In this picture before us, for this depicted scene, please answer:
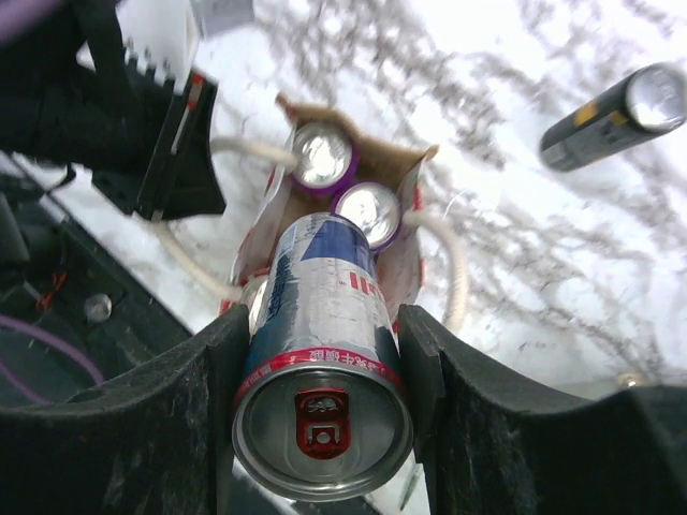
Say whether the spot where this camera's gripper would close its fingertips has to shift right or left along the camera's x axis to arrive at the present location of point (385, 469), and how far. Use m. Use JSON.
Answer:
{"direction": "right", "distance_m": 0.018}

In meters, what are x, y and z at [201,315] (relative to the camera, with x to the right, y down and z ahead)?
(-0.162, 0.063, 0.474)

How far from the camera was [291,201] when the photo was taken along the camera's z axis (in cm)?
45.8

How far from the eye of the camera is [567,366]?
0.480 metres

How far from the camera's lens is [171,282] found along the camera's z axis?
0.473 meters

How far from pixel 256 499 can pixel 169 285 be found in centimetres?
25.9

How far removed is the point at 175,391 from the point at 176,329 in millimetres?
429

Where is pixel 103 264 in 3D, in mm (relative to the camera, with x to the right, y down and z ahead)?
(-271, 6, 470)

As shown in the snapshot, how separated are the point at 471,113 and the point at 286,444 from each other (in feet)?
1.492

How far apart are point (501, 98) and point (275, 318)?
451mm

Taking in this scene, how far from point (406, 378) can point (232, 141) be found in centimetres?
23.6

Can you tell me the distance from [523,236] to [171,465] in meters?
0.472

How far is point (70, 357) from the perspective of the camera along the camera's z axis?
0.467 m

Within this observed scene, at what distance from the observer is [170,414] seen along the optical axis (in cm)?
7.4

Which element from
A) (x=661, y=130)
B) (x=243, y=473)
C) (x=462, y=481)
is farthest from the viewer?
(x=243, y=473)

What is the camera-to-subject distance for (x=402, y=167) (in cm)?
35.9

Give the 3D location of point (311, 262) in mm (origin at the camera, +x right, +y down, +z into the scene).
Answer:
(-12, 1, 155)

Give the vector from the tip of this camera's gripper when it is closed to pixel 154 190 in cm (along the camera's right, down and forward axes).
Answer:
(-11.1, -6.1, 11.0)

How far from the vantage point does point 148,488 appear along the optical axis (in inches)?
2.61

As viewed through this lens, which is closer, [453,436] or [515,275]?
[453,436]

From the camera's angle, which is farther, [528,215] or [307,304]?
[528,215]

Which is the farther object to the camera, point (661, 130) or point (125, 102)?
point (661, 130)

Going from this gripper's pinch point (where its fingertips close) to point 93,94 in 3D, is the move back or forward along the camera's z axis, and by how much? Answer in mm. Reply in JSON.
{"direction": "forward", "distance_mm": 62}

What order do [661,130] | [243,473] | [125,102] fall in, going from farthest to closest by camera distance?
[243,473] → [661,130] → [125,102]

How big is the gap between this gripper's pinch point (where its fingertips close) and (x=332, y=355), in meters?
0.043

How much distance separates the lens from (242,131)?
47.4cm

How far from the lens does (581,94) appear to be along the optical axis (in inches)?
18.96
